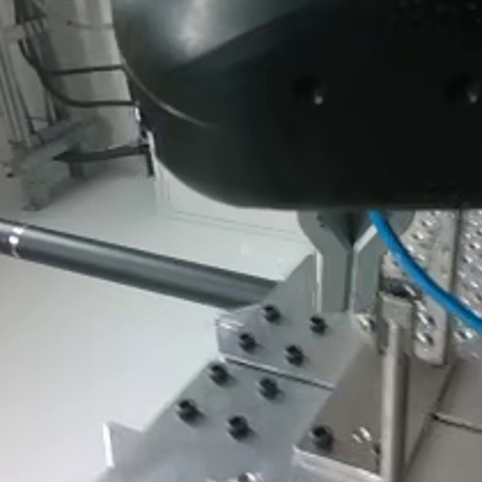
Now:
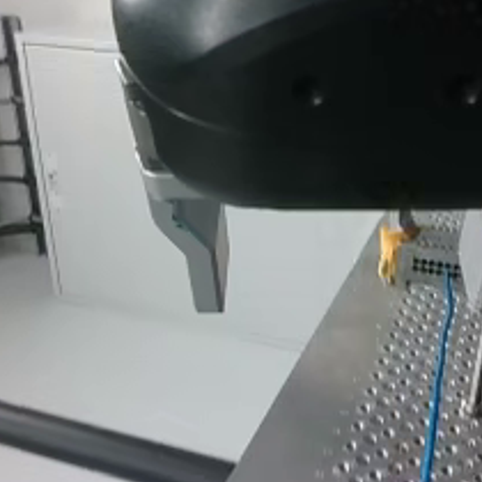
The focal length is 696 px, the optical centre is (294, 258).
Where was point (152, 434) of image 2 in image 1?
hidden
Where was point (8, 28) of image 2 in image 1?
out of view
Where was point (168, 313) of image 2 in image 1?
[267, 226]
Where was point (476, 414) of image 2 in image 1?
out of view
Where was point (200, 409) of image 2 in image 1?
hidden
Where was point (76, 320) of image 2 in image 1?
[182, 233]
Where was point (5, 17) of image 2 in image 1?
out of view
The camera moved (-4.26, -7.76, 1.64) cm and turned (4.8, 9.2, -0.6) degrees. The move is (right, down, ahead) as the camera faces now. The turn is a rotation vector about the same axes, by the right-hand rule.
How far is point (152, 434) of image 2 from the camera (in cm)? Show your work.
Same point in image 1: hidden, so can't triangulate
Depth: about 147.1 cm
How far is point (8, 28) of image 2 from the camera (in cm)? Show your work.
Same point in image 1: out of view, so can't triangulate
Depth: about 188.0 cm
